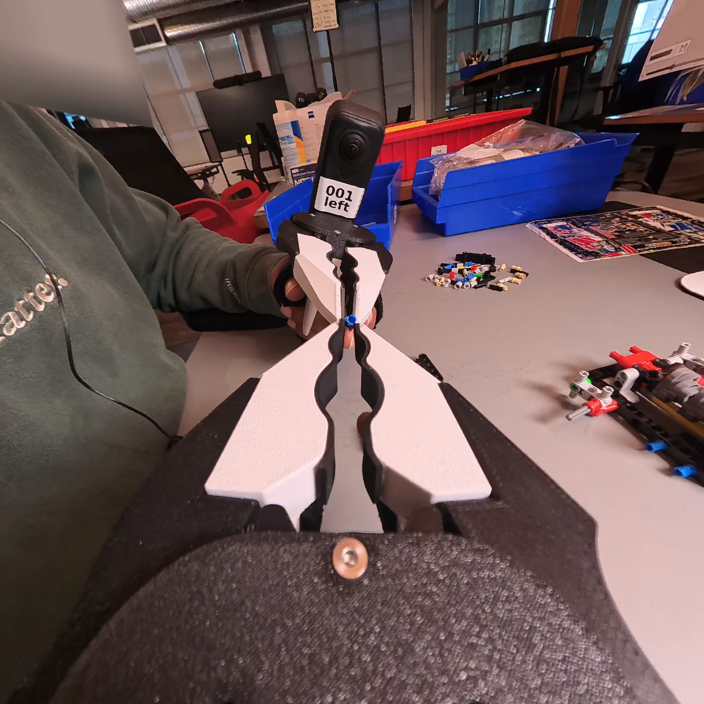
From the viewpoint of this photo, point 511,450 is 7 cm away.
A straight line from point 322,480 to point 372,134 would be 24 cm long.
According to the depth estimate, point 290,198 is 58 cm from the camera.
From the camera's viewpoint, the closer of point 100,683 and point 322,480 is point 100,683.
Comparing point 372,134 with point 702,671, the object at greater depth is point 372,134.
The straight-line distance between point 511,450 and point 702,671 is 14 cm.
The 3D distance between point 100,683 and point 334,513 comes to 15 cm.
